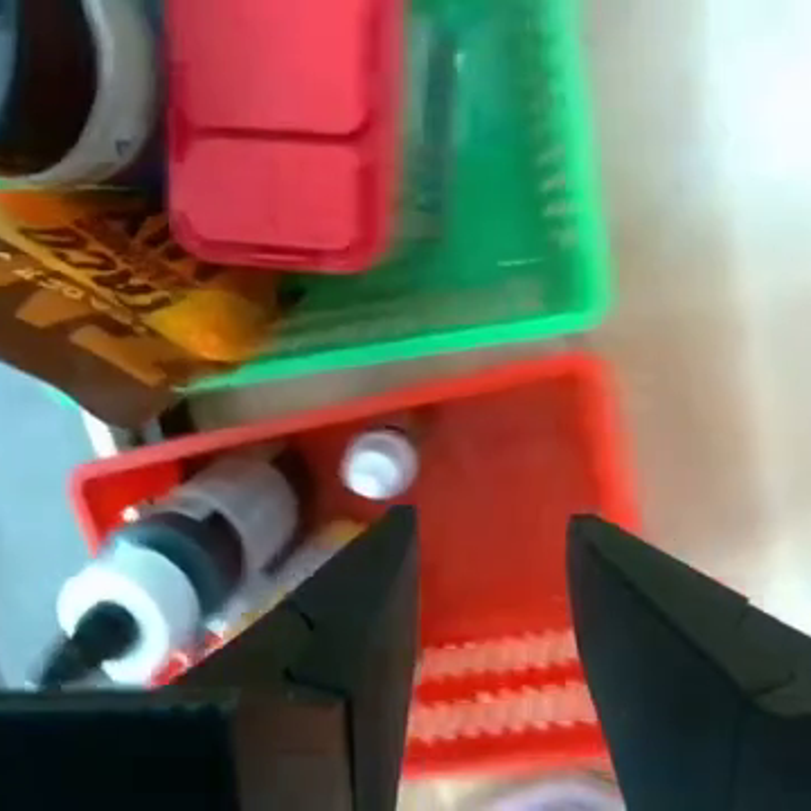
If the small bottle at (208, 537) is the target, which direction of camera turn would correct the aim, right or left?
left
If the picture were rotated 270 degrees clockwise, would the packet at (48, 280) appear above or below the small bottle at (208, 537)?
below
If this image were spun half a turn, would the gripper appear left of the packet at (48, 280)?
yes
